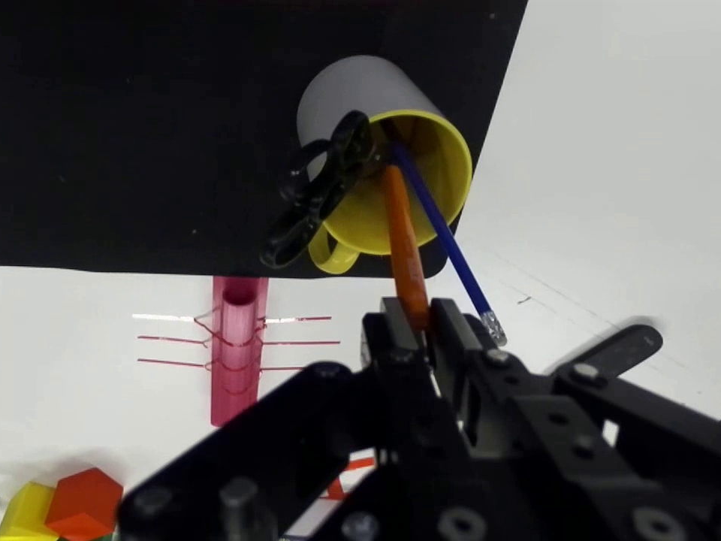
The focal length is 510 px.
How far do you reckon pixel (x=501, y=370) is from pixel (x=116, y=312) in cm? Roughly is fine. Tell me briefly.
Straight line: 37 cm.

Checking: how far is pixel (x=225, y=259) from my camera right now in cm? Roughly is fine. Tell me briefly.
Looks like 39 cm.

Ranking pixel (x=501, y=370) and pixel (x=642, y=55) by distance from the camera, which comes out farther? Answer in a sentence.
It's pixel (x=642, y=55).

